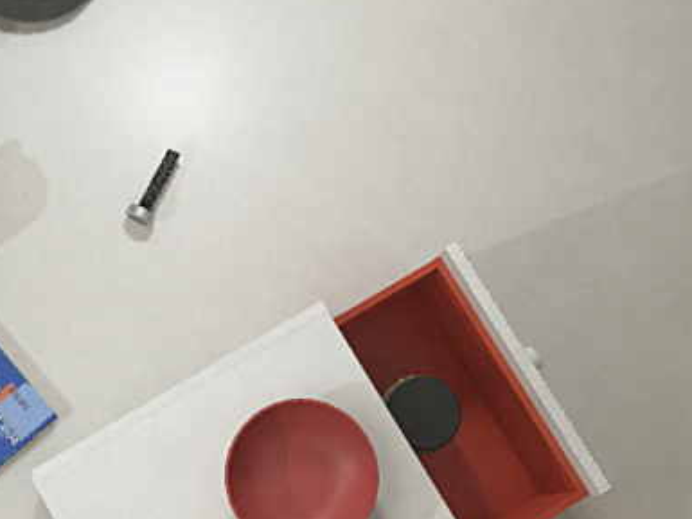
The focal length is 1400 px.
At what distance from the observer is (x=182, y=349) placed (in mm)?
1422

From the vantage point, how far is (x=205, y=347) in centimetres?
142.6

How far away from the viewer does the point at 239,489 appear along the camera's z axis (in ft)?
3.983

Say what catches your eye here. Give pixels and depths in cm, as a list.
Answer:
- bolt (153, 191): 142.7 cm

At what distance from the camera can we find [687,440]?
1.483 metres

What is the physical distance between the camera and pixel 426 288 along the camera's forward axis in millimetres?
1409

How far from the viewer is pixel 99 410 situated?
139.8cm

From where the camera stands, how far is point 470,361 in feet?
4.628
